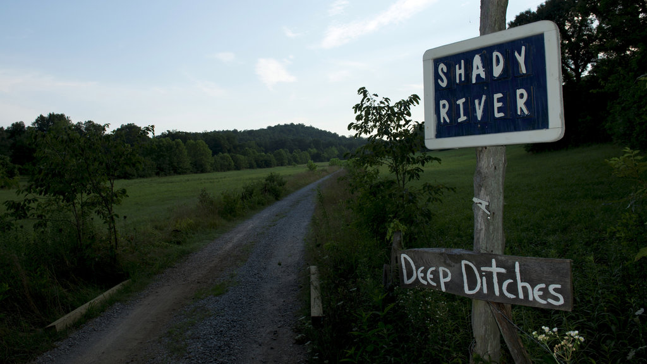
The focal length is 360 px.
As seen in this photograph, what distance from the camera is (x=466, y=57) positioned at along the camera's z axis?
223cm

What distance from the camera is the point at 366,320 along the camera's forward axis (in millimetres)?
3834

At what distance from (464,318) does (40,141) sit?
7.93m

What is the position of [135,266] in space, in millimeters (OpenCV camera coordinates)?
(-3997, 1807, 7625)

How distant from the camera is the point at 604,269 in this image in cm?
425

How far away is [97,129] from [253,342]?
19.5 feet

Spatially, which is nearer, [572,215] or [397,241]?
[397,241]

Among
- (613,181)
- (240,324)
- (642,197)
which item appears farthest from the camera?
(613,181)

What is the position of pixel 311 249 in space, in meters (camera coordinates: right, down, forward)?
(-0.28, 1.64, 8.73)

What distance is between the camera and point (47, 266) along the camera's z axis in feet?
21.1

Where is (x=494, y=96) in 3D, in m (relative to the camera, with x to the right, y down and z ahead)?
(1.00, -0.50, 2.10)

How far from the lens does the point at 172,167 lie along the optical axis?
79438 mm

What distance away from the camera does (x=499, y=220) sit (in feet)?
7.59

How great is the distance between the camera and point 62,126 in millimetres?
7359

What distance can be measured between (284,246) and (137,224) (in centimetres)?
872

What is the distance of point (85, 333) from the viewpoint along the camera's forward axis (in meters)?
5.05

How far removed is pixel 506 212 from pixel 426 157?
6494 mm

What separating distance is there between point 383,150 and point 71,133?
6325mm

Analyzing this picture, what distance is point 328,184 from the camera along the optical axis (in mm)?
28594

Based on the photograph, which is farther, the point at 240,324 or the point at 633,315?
the point at 240,324

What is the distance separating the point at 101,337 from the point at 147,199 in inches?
1130

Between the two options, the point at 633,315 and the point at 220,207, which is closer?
the point at 633,315

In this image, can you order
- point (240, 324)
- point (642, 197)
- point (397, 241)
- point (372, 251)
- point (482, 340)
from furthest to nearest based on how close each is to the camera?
point (372, 251) > point (240, 324) > point (397, 241) > point (642, 197) > point (482, 340)
